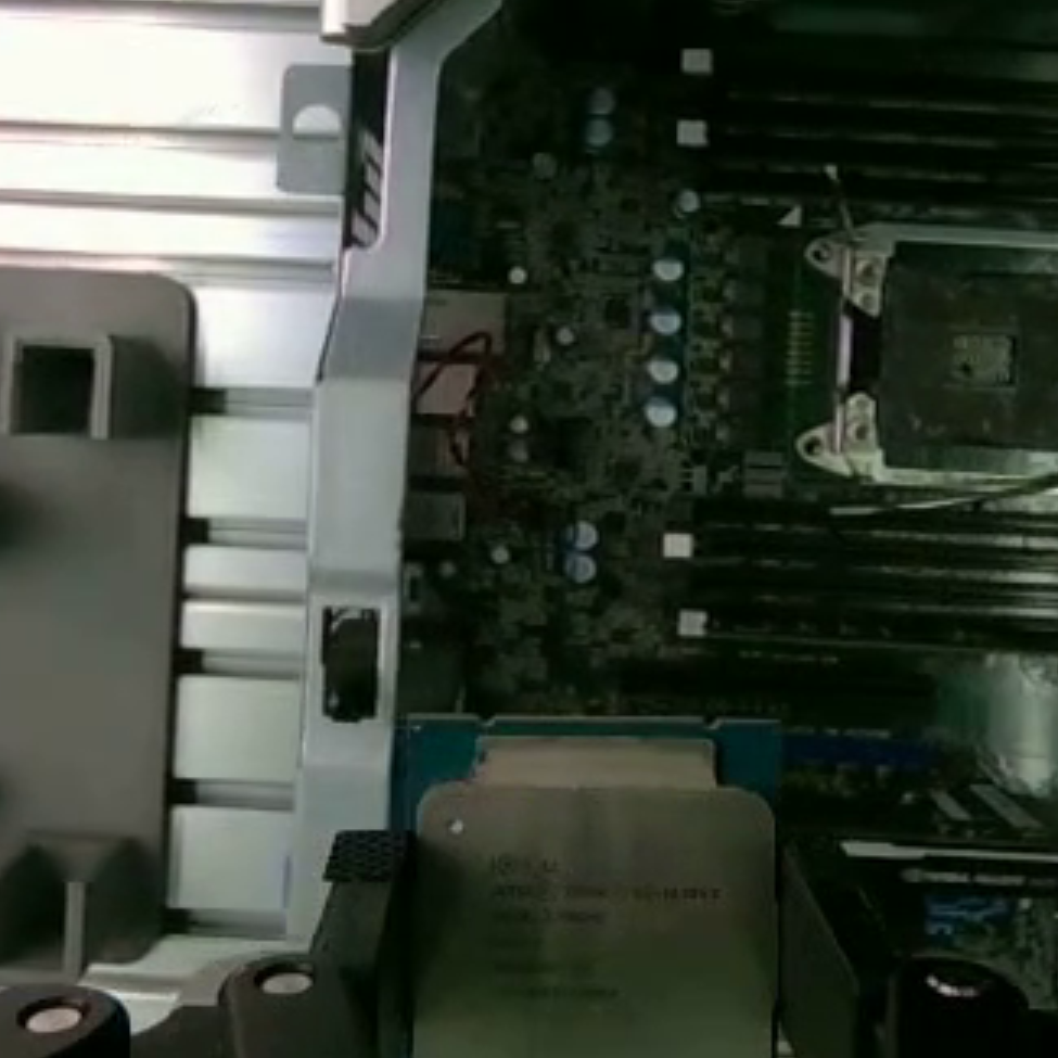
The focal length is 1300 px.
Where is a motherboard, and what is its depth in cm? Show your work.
Position in the image: (965, 418)
Opposite edges: (919, 840), (961, 57)
Size in pixels = √((961 - 919)² + (840 - 57)²) = 784 px
True size ≈ 21.6 cm
Distance = focal length × true size / size in pixels = 1300 × 21.6 / 784 = 35.8 cm
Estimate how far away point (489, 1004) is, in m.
0.150
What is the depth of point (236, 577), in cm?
39.4
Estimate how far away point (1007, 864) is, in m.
0.298
